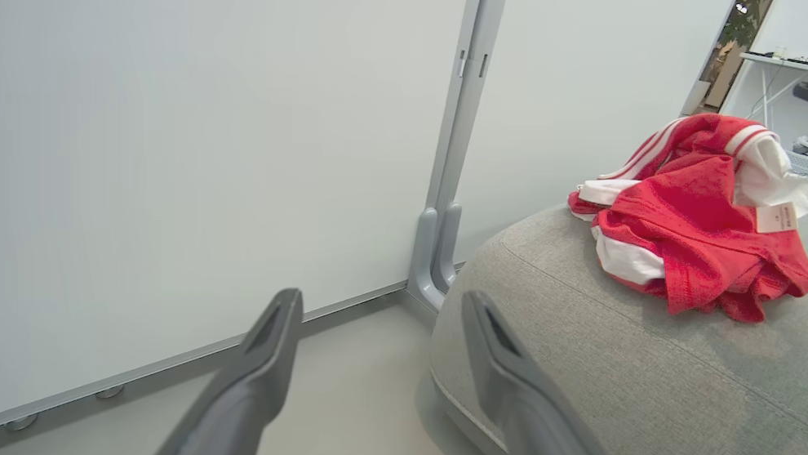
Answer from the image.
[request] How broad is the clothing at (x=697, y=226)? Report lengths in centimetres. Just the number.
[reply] 16.8
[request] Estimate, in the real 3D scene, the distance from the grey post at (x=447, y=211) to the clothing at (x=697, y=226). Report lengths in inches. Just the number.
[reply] 18.1
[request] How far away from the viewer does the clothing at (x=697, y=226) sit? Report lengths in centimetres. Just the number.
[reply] 36.6
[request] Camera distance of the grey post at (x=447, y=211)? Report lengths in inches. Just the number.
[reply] 31.1
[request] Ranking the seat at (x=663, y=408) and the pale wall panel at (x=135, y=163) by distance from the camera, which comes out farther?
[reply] pale wall panel
